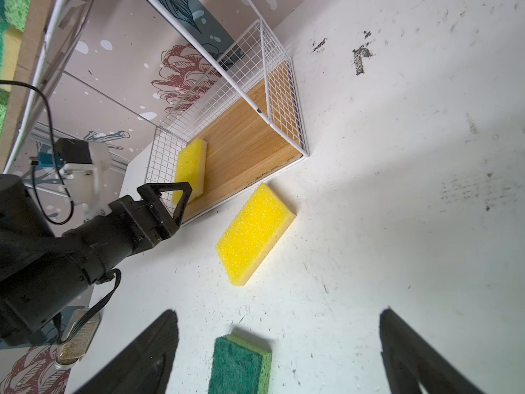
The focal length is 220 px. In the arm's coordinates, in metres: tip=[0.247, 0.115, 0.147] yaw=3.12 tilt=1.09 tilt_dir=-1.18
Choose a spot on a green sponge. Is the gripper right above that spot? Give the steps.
Green sponge: pixel (241, 363)
Going straight down, the gripper lands at: (372, 317)
Gap right in the picture: about -0.137 m
Gap up in the picture: about -0.039 m
Picture right, in the arm's axes = (cos(yaw), sin(yaw)) = (cos(3.12), sin(3.12)) = (-1.000, 0.022)
Picture up, in the arm's axes = (-sin(yaw), cos(yaw)) = (-0.022, -1.000)
Move = gap right * picture right + gap up * picture up = -0.137 * (-1.000, 0.022) + (-0.039) * (-0.022, -1.000) = (0.138, 0.036) m
Target = tip + move = (0.247, 0.115) + (0.138, 0.036) = (0.385, 0.151) m
Length of the move = sqrt(0.138^2 + 0.036^2) = 0.143 m
Lined up (within 0.02 m)? 0.143 >= 0.02, so no
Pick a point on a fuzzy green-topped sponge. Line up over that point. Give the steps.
Fuzzy green-topped sponge: pixel (15, 18)
Going straight down, the gripper lands at: (372, 317)
Gap right in the picture: about -0.144 m
Gap up in the picture: about 0.189 m
Picture right, in the arm's axes = (cos(yaw), sin(yaw)) = (cos(3.12), sin(3.12)) = (-1.000, 0.022)
Picture up, in the arm's axes = (-sin(yaw), cos(yaw)) = (-0.022, -1.000)
Move = gap right * picture right + gap up * picture up = -0.144 * (-1.000, 0.022) + 0.189 * (-0.022, -1.000) = (0.140, -0.192) m
Target = tip + move = (0.247, 0.115) + (0.140, -0.192) = (0.387, -0.077) m
Length of the move = sqrt(0.140^2 + (-0.192)^2) = 0.238 m
Lined up to begin with (within 0.02 m)? 0.238 >= 0.02, so no
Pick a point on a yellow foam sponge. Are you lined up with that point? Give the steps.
Yellow foam sponge: pixel (263, 220)
Going straight down, the gripper lands at: (372, 317)
Gap right in the picture: about -0.107 m
Gap up in the picture: about 0.103 m
Picture right, in the arm's axes = (cos(yaw), sin(yaw)) = (cos(3.12), sin(3.12)) = (-1.000, 0.022)
Picture up, in the arm's axes = (-sin(yaw), cos(yaw)) = (-0.022, -1.000)
Move = gap right * picture right + gap up * picture up = -0.107 * (-1.000, 0.022) + 0.103 * (-0.022, -1.000) = (0.105, -0.105) m
Target = tip + move = (0.247, 0.115) + (0.105, -0.105) = (0.352, 0.010) m
Length of the move = sqrt(0.105^2 + (-0.105)^2) = 0.148 m
Lined up (within 0.02 m)? 0.148 >= 0.02, so no
